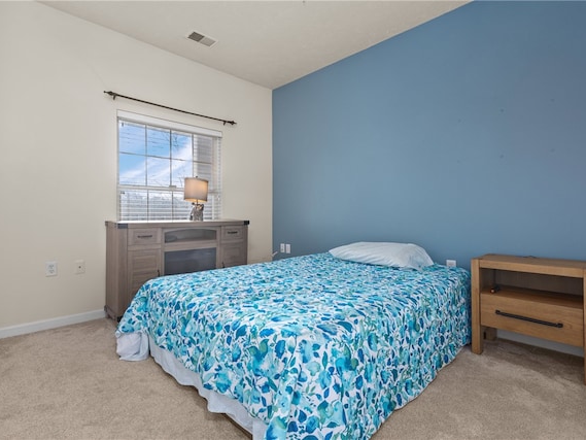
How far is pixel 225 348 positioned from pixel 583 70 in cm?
276

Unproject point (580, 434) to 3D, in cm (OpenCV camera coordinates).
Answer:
(122, 91, 140)

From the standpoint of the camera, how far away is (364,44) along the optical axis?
3187 mm

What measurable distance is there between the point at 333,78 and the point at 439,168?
5.22ft

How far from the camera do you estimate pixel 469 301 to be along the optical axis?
7.64ft

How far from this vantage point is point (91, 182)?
2.80m

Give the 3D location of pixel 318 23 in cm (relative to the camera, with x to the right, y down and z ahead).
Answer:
(22, -172, 281)

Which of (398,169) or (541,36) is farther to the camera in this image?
(398,169)

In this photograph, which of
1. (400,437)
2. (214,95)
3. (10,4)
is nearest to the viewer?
(400,437)

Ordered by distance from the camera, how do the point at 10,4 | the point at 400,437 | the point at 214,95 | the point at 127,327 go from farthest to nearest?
1. the point at 214,95
2. the point at 10,4
3. the point at 127,327
4. the point at 400,437

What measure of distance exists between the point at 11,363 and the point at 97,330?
24.2 inches

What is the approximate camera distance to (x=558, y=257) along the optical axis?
87.3 inches

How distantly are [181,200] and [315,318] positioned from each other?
2572 millimetres

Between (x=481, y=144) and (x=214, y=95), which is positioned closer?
(x=481, y=144)

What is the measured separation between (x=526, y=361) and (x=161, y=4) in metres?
3.70

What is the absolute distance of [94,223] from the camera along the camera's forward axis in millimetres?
2819

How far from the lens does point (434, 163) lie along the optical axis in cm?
282

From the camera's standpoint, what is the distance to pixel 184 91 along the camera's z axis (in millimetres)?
3407

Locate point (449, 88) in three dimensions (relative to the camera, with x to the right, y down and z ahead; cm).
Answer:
(130, -110, 270)

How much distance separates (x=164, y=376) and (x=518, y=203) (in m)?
2.65

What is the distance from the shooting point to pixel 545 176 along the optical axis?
227 cm

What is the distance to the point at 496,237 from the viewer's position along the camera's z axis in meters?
2.47
